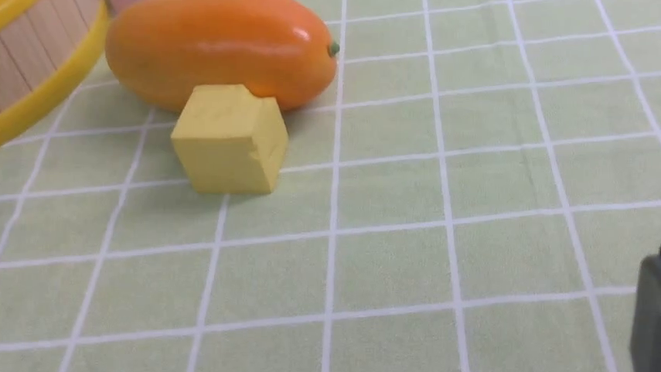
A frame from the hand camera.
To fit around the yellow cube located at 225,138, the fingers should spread 5.1 centimetres.
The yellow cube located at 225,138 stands 3.4 centimetres high.
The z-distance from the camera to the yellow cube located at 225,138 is 28.3 centimetres.
